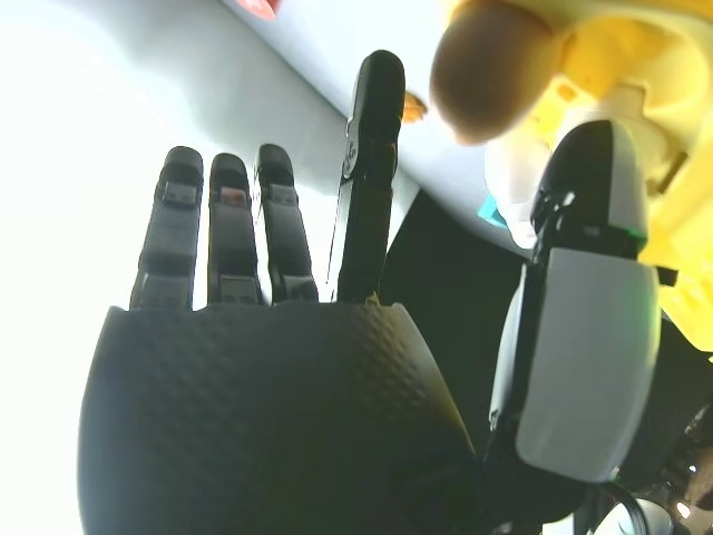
For the point at (x=549, y=41) versus the point at (x=241, y=134), the deeper object is the point at (x=241, y=134).
The point at (x=48, y=220) has a depth from the camera of 24.9 cm.
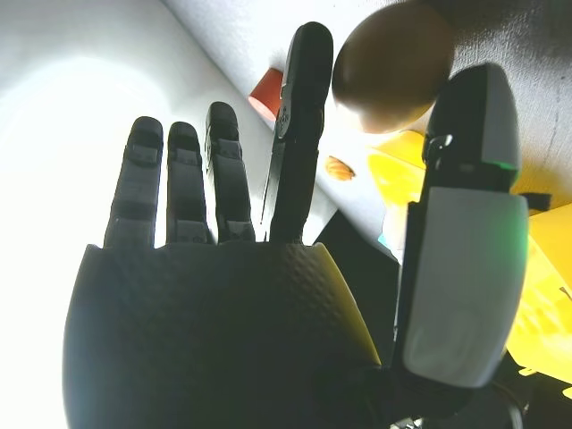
For the point at (x=360, y=190) versus the point at (x=131, y=71), the deeper object is the point at (x=360, y=190).
The point at (x=214, y=44) has a depth from the camera of 27.1 cm.
